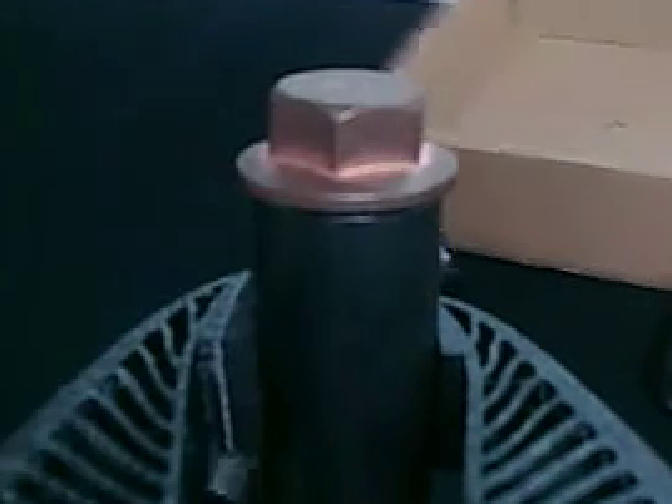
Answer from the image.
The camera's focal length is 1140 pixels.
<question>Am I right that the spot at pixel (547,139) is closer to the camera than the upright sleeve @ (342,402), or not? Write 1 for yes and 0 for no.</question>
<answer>0</answer>
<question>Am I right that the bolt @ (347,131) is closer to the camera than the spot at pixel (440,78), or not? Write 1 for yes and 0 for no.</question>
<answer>1</answer>
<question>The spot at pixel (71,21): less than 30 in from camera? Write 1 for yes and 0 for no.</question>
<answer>1</answer>
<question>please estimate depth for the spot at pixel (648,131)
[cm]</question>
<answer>about 28.6 cm</answer>
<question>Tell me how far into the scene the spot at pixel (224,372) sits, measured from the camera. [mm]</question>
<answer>about 114 mm</answer>
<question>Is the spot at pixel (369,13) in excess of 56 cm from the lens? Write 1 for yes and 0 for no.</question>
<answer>0</answer>
